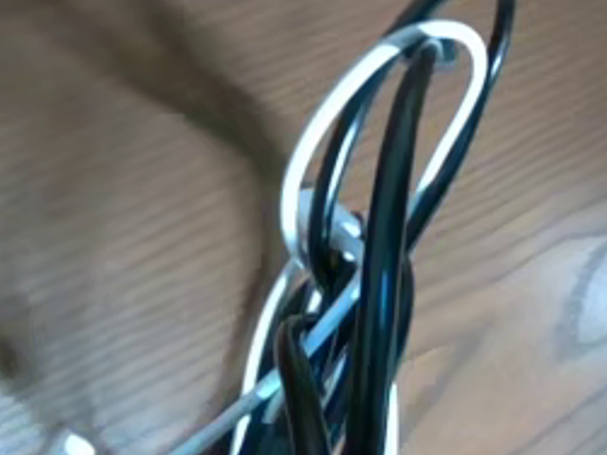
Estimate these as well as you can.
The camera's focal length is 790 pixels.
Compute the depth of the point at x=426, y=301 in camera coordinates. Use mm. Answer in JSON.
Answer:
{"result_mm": 288}
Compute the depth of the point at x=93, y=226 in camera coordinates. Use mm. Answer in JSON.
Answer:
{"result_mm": 214}
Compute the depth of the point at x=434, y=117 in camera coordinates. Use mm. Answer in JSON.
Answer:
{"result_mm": 281}
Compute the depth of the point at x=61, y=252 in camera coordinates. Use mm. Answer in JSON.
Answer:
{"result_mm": 210}
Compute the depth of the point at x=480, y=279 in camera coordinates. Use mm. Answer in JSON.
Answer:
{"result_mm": 303}
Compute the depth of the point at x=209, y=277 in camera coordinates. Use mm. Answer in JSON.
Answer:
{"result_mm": 235}
